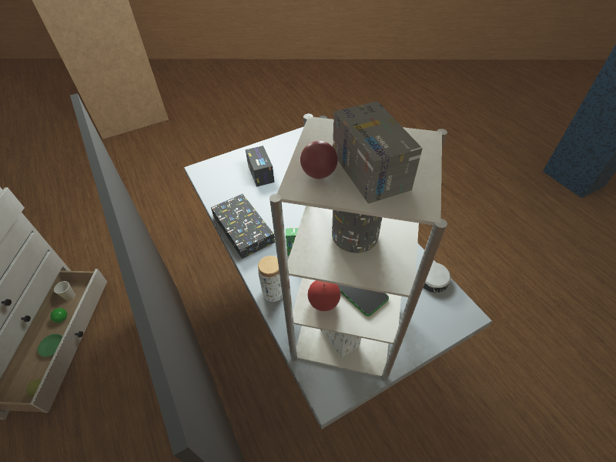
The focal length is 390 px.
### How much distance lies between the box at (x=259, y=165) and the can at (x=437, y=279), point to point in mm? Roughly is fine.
Somewhere around 684 mm.

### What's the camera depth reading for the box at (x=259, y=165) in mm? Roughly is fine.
Somewhere near 1332 mm.

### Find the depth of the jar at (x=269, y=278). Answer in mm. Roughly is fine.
I'd say 982 mm.

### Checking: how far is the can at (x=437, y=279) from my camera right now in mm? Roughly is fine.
Around 1070 mm.

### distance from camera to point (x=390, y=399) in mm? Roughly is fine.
1571 mm.

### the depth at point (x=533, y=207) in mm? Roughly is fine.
About 2244 mm.

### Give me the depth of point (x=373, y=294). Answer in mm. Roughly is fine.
It's roughly 854 mm from the lens.

